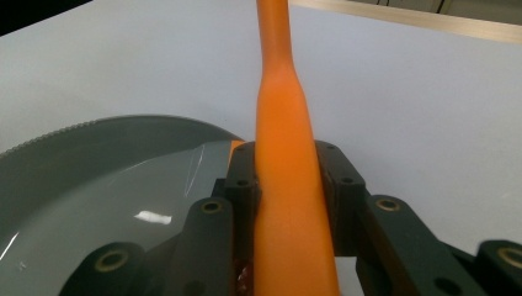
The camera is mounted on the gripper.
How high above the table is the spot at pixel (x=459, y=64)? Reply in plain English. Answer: Measured up from the table, the spot at pixel (x=459, y=64) is at 0.000 meters.
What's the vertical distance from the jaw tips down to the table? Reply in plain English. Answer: The fingertips are 0.049 meters off the table.
